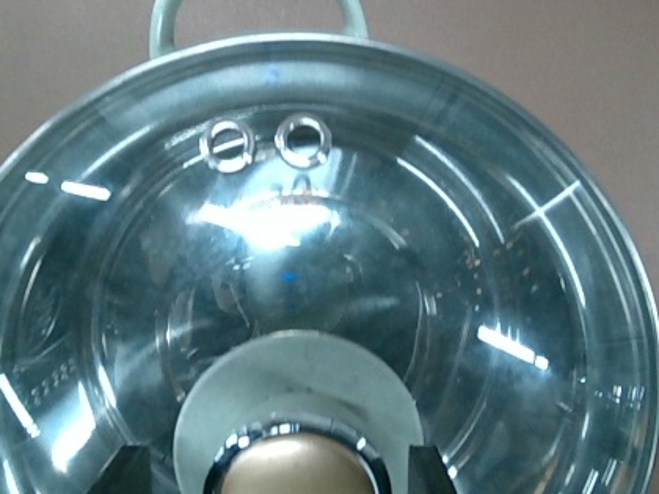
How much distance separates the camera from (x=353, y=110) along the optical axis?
19.5 centimetres

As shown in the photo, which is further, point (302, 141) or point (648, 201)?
point (648, 201)

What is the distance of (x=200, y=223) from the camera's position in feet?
0.718

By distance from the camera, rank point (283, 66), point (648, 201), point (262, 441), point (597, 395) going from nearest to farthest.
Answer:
point (262, 441) → point (283, 66) → point (597, 395) → point (648, 201)

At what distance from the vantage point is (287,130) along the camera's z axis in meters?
0.201

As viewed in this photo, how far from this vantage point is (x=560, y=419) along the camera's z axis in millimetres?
218

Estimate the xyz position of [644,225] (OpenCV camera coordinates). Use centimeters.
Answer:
(17.5, -1.2, 34.1)

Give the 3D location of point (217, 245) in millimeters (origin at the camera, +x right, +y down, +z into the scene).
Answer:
(-41, -1, 223)

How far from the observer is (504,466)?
224mm

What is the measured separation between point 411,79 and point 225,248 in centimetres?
9.0

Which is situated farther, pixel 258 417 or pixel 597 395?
pixel 597 395

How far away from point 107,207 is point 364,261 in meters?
0.096

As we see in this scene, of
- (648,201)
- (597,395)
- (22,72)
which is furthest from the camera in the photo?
(648,201)

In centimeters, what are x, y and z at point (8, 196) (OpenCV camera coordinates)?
(-10.2, -1.6, 18.9)

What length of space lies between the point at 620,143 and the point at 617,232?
162mm

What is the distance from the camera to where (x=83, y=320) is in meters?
0.220

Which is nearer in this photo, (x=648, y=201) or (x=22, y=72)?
(x=22, y=72)

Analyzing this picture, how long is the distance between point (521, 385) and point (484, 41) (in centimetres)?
18.7

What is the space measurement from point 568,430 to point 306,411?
11.5 cm

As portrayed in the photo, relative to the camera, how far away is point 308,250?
22.9 cm

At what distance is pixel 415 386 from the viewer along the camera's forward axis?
24.4cm

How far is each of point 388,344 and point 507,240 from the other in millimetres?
62

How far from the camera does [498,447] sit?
0.228 m
